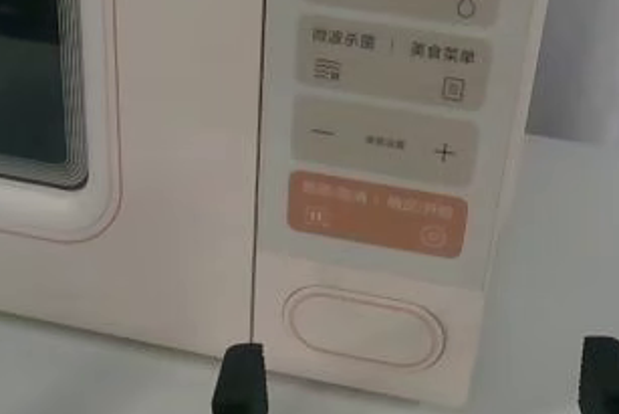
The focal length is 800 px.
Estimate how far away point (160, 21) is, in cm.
25.1
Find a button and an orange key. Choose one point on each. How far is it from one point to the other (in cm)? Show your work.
Button: at (363, 326), depth ≈ 28.0 cm
Orange key: at (372, 213), depth ≈ 26.2 cm
Gap across the image ≈ 4.3 cm
Depth gap = 28.0 − 26.2 = 1.8 cm
Distance = √(gap across the image² + depth gap²) = √(4.3² + 1.8²) = 4.7 cm
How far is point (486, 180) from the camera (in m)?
0.251
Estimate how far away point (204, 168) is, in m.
0.268
